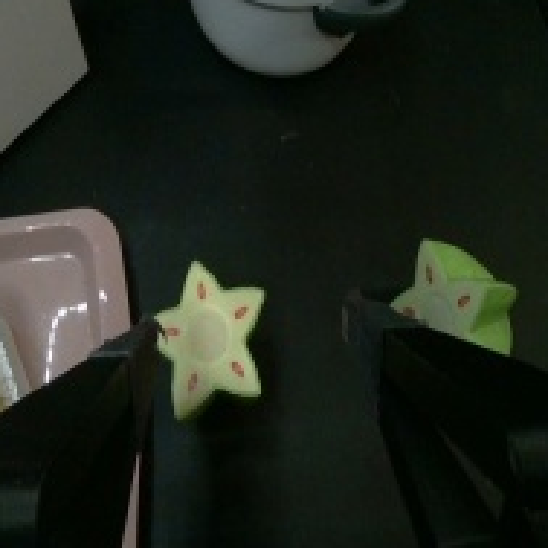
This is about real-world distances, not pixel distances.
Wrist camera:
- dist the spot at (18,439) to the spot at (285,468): 136 mm.
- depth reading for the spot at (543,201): 255 mm.
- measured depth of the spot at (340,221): 239 mm.
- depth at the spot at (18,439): 78 mm.
